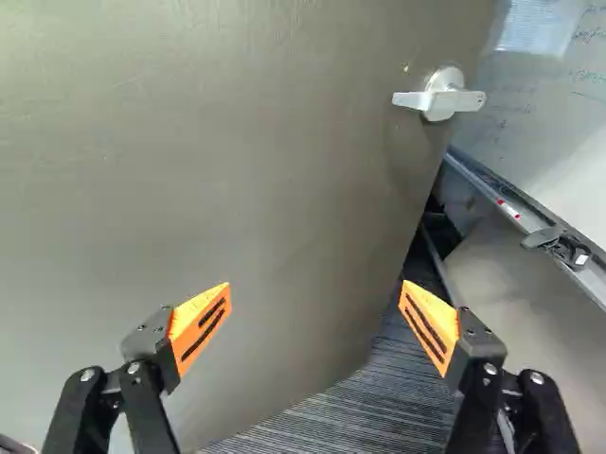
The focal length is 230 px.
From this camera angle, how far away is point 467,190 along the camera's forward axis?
5.767 feet

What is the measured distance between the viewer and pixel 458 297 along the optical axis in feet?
4.131

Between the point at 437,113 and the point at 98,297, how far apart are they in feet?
2.058

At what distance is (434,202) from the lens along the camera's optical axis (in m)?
2.297

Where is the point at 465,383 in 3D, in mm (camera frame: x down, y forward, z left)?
(72, 107, -75)

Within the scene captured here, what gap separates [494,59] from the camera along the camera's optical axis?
1.101 m

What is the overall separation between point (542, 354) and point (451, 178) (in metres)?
1.707

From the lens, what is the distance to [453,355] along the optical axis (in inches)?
4.61

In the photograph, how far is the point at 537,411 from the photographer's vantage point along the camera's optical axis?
8.5 centimetres

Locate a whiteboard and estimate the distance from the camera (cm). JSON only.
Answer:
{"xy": [558, 122], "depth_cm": 69.5}

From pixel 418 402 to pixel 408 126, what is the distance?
3.316ft

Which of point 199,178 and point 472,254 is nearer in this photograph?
point 199,178

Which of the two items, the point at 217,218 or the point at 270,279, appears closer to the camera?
the point at 217,218

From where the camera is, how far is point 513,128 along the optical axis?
906 mm

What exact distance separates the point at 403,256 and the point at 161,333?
0.615 meters

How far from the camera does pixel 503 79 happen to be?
1.013 m

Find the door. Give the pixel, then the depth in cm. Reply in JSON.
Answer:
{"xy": [237, 142], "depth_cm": 30.0}

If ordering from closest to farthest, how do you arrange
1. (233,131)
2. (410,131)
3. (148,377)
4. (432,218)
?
(148,377), (233,131), (410,131), (432,218)

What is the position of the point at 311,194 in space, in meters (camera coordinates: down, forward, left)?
(-0.072, 0.395, 0.000)
